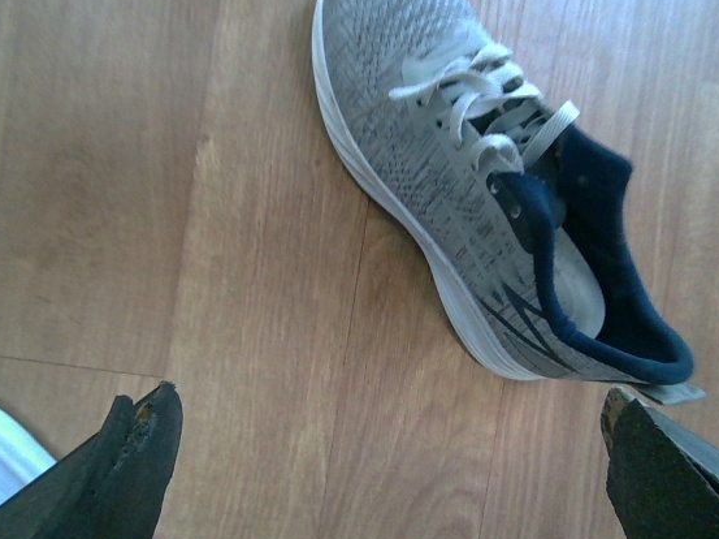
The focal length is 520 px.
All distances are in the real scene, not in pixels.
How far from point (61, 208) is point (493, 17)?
27.3 cm

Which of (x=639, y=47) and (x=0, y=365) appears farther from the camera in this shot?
(x=639, y=47)

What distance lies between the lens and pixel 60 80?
0.277m

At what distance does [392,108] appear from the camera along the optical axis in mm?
248

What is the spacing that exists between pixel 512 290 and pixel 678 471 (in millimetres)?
150

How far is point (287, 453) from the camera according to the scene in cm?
30.0

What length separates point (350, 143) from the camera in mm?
278

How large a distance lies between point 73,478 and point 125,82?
267 mm

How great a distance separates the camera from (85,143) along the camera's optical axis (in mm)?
279

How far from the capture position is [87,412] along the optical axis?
27.8 cm

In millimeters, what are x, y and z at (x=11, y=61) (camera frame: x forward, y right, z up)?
(272, -186, 111)

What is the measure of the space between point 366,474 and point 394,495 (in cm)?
2.3

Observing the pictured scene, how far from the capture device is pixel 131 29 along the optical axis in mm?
284

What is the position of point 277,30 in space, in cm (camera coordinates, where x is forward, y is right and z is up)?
(29.9, -4.7, 13.6)

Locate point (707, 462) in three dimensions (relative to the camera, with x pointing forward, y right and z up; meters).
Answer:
(0.078, 0.052, -0.029)

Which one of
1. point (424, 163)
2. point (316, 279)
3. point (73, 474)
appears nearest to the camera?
point (73, 474)

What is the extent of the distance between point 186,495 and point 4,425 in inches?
4.06

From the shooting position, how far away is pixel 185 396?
0.289 m

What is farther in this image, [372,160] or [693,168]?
[693,168]

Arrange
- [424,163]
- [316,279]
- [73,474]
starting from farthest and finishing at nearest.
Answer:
[316,279]
[424,163]
[73,474]

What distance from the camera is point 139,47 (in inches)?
11.23

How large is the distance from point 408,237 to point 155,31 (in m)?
0.183

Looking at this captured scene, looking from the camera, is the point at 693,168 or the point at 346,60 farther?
the point at 693,168
